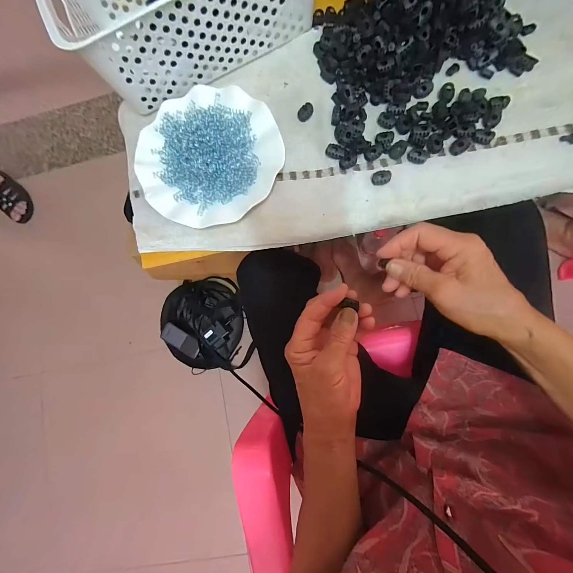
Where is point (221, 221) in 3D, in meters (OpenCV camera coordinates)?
(-0.078, -0.078, 0.336)

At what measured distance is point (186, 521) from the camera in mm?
1356

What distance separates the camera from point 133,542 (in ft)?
4.102

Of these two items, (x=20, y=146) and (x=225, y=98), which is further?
(x=20, y=146)

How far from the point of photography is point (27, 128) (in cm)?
101.3

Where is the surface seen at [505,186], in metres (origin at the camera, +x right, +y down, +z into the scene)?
(0.254, -0.115, 0.323)

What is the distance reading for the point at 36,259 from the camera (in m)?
1.319

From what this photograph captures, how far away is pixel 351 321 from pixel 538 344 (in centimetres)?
14.8

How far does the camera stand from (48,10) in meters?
0.286

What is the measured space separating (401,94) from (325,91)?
9.5 centimetres

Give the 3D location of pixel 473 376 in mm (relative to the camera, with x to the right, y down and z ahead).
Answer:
(250, 120, 372)

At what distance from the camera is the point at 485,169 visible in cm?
32.5

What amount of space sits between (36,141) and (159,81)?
3.382ft

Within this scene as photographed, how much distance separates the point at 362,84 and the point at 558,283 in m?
0.848

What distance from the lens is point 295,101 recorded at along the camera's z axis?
364mm

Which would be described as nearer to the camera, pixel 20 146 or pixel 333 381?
pixel 333 381

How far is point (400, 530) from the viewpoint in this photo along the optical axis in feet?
0.871

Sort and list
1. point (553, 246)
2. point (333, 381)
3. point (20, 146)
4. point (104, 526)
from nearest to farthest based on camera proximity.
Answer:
point (333, 381)
point (553, 246)
point (20, 146)
point (104, 526)

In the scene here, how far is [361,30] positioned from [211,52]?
18.2 cm

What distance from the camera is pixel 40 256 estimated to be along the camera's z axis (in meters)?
1.320

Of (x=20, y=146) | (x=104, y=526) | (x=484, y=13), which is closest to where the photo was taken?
(x=484, y=13)

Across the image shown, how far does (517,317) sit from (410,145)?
22.6cm

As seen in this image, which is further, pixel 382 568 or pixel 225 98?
pixel 225 98
